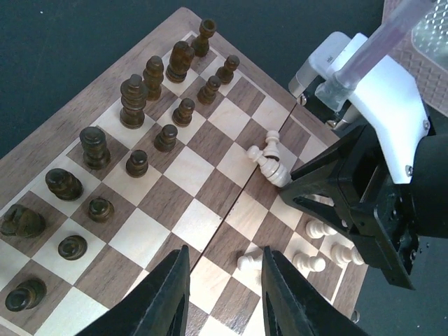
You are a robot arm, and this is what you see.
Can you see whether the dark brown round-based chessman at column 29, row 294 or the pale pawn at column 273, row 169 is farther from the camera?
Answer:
The pale pawn.
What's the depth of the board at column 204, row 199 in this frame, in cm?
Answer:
Approx. 21.3 centimeters.
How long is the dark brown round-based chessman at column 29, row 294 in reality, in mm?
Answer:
Approx. 23 millimeters.
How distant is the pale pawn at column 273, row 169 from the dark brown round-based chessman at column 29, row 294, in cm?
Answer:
Approx. 17.7 centimeters.
